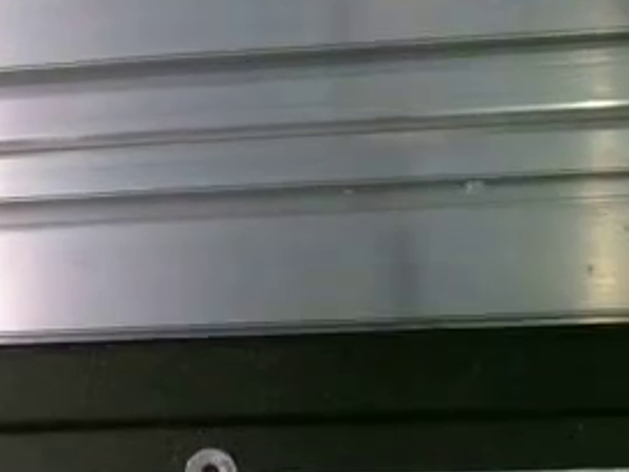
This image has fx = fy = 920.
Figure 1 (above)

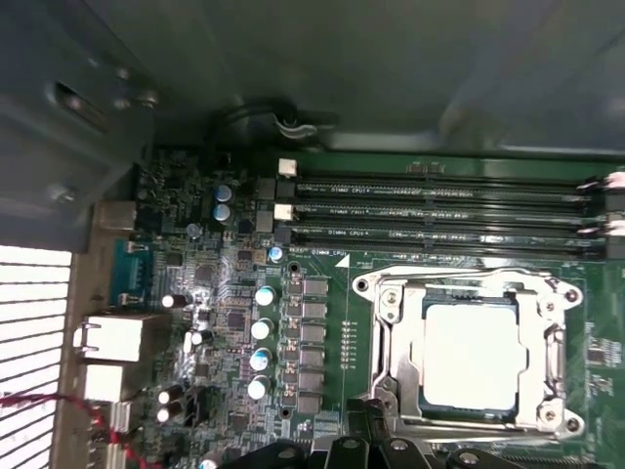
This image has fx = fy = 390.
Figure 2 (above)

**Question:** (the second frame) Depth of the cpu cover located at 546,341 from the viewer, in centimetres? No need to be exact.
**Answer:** about 17 cm

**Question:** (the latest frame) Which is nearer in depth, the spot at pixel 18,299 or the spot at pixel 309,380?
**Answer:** the spot at pixel 18,299

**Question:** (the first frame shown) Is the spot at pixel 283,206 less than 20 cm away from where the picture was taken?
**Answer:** no

